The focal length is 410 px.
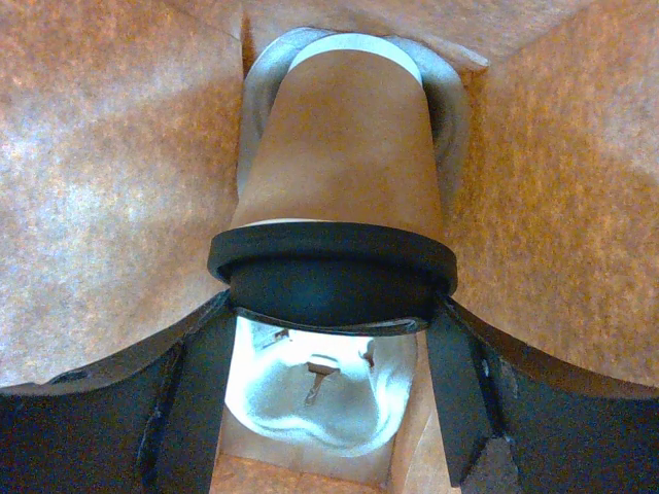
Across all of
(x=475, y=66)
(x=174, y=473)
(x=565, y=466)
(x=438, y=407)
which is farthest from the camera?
(x=475, y=66)

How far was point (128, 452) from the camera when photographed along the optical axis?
0.069m

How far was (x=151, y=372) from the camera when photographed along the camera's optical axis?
79 mm

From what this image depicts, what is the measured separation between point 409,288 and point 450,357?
0.025m

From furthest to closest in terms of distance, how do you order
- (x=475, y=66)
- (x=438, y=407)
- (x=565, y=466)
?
1. (x=475, y=66)
2. (x=438, y=407)
3. (x=565, y=466)

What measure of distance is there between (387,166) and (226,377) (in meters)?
0.092

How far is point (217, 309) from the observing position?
0.399 ft

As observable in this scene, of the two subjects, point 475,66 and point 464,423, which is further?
point 475,66

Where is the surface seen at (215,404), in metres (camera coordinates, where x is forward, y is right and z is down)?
(0.117, -0.035, 0.046)

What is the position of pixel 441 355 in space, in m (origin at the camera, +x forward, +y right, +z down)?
(0.123, 0.032, 0.033)

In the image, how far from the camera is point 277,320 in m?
0.123

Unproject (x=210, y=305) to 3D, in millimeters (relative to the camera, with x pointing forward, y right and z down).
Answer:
(125, -39, 18)

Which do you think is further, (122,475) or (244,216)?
(244,216)

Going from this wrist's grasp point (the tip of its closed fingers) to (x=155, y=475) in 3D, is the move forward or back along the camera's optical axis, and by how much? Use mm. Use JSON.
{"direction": "back", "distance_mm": 69}

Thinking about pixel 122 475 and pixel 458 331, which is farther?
pixel 458 331

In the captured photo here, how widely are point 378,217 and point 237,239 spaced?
0.153 ft

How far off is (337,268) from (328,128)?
6.2cm

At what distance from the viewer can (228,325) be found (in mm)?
131

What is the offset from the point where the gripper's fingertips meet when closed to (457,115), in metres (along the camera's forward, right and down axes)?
(0.066, 0.067, -0.090)

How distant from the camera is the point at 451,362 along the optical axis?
0.367 feet

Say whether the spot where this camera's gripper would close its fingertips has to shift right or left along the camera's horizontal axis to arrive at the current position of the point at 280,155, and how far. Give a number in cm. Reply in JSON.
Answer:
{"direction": "left", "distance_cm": 1.9}

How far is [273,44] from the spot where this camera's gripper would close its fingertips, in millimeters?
147

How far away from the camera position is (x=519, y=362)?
0.264ft

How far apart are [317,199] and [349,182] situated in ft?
0.044

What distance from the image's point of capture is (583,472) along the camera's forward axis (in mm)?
58

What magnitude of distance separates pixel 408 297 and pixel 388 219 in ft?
0.089

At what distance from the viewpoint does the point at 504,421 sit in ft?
0.256
